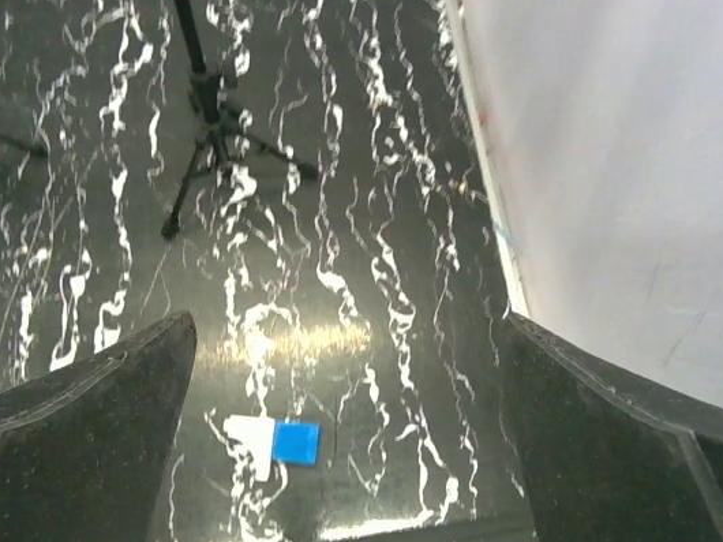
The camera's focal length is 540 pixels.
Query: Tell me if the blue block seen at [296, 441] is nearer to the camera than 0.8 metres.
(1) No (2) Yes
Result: (2)
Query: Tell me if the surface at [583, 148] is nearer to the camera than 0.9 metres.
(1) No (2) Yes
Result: (2)
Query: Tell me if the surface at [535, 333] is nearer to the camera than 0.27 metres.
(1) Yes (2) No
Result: (1)
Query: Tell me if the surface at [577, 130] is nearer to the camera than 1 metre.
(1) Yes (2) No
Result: (1)
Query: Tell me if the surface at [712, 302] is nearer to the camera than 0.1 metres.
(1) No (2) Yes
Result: (1)
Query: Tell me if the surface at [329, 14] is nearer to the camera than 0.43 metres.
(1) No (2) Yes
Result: (1)
